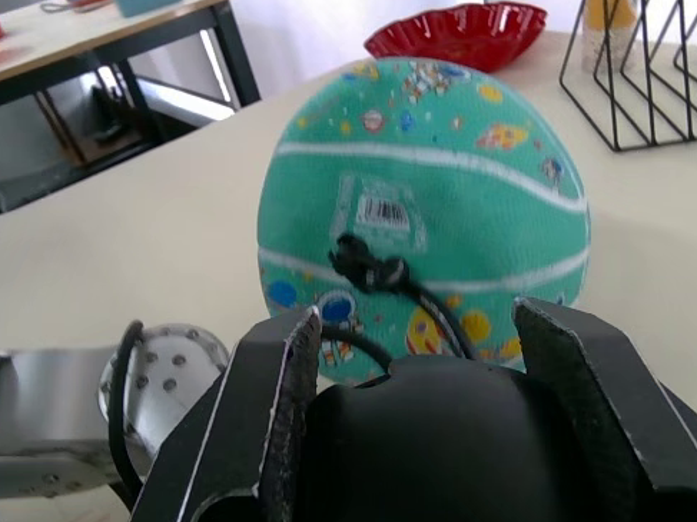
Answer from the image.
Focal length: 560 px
Question: please estimate depth for the black handle at pixel x=392, y=276
[A] 23cm
[B] 89cm
[C] 11cm
[D] 45cm
Answer: [A]

Question: the point at x=534, y=123 further than 50cm from cam
[A] No
[B] Yes
Answer: [A]

Question: Is the point at x=337, y=145 less than 47cm from the camera?
[A] No
[B] Yes
Answer: [B]

Question: Depth of the point at x=122, y=399 from the viewer?
[A] 69cm
[B] 40cm
[C] 23cm
Answer: [C]

